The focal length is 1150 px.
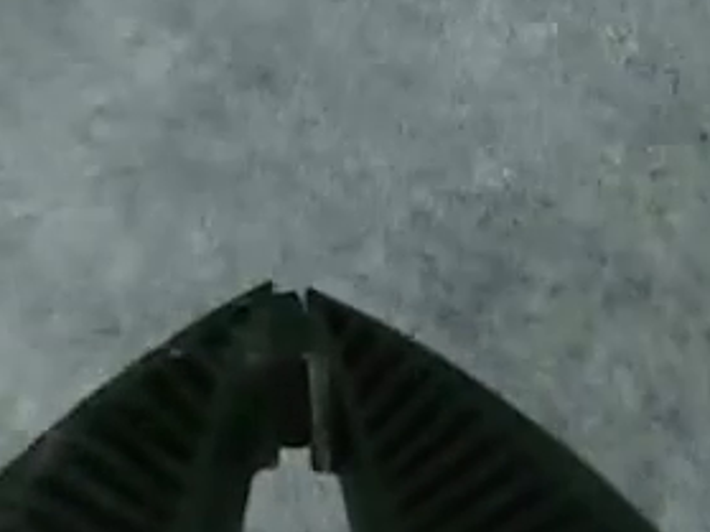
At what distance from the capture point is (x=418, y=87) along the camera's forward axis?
0.212m

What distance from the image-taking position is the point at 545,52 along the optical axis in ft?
0.726

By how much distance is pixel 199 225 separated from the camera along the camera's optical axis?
0.199m

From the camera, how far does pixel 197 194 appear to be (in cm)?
19.8

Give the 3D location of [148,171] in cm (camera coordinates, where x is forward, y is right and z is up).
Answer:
(19.5, -3.5, 1.6)

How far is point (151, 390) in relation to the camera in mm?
115

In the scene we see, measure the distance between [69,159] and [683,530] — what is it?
0.143 metres

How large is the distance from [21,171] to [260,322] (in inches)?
3.06

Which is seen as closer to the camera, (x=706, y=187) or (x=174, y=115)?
(x=174, y=115)

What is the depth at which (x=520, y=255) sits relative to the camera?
0.222 metres

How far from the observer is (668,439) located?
0.237 meters

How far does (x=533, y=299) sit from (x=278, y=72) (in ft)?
0.218

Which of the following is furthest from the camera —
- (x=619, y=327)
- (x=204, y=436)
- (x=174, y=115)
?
(x=619, y=327)

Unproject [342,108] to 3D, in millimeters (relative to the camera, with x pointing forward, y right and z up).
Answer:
(206, -2, 28)

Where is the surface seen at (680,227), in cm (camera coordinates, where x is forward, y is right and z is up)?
(23.5, 6.7, 0.8)

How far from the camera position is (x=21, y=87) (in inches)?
7.37

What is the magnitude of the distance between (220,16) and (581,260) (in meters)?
0.085

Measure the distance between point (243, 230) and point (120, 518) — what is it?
107mm

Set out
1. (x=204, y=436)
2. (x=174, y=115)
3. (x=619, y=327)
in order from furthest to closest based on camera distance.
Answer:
1. (x=619, y=327)
2. (x=174, y=115)
3. (x=204, y=436)

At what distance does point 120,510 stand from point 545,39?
0.149m

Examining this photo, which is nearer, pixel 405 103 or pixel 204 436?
pixel 204 436

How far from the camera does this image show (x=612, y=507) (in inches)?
3.87
